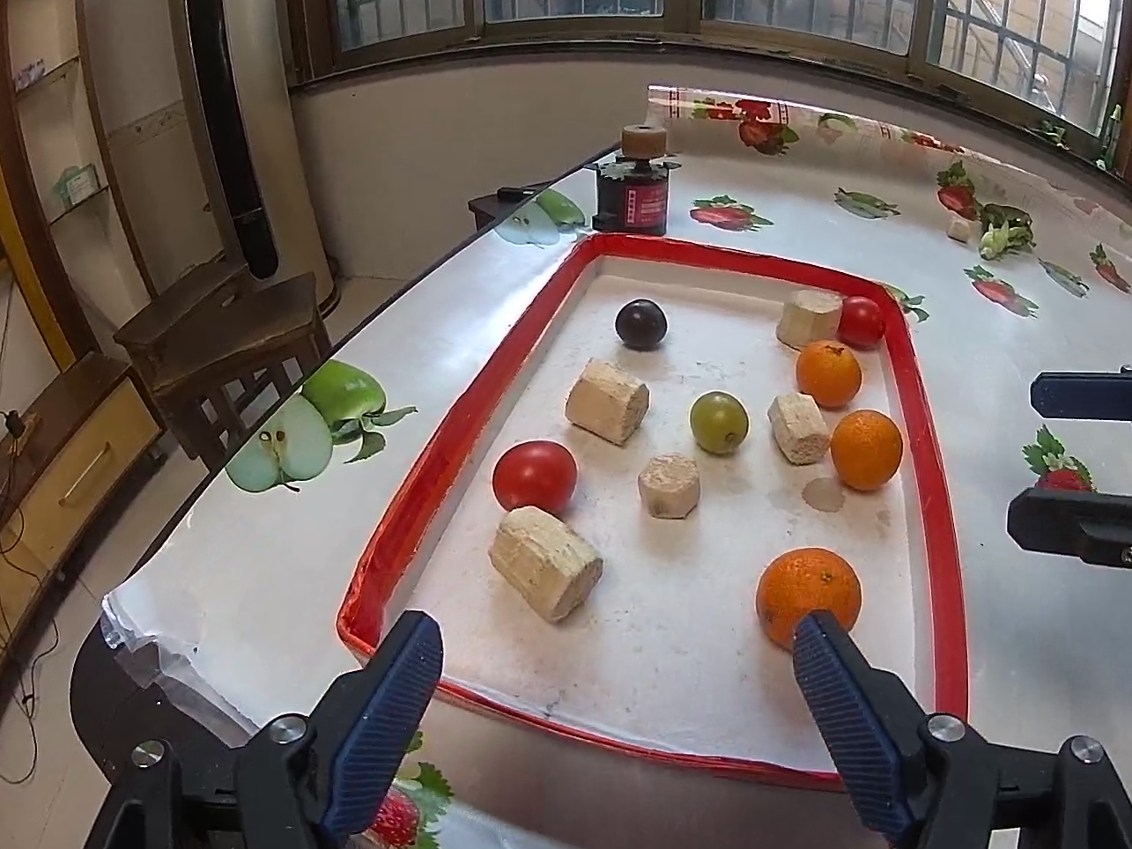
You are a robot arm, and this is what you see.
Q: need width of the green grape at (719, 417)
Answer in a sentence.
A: Width-wise, the green grape at (719, 417) comes in at 2.6 cm.
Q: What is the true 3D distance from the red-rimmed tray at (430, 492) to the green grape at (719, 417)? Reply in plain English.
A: Straight-line distance, the red-rimmed tray at (430, 492) to the green grape at (719, 417): 12.5 cm.
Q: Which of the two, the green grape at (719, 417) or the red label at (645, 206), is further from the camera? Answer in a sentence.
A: Checking the green grape at (719, 417) against the red label at (645, 206), the farther from the camera turns out to be the red label.
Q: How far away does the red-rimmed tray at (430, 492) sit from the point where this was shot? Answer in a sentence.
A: The red-rimmed tray at (430, 492) is at a depth of 20.6 cm.
